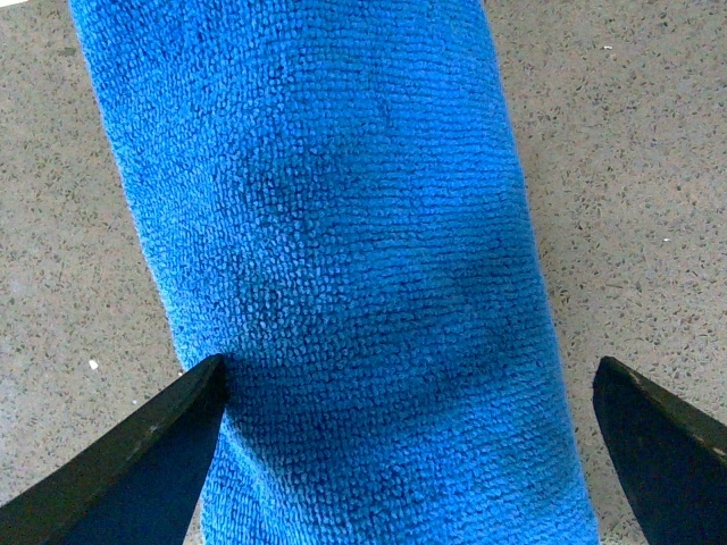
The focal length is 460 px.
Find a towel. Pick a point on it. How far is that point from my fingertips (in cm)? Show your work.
Where the fingertips would meet: pixel (402, 374), depth ≈ 10.2 cm
Towel: pixel (342, 227), depth ≈ 9.1 cm
Ahead = object depth - fingertip depth = 9.1 - 10.2 = -1.1 cm
Right of the fingertips ≈ -1.3 cm
Down from the fingertips ≈ -3.2 cm
Straight-line distance = √(ahead² + right² + down²) = √((-1.1)² + (-1.3)² + (-3.2)²) = 3.6 cm
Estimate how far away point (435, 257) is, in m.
0.099
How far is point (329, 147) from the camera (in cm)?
9.0
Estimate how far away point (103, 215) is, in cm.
28.7
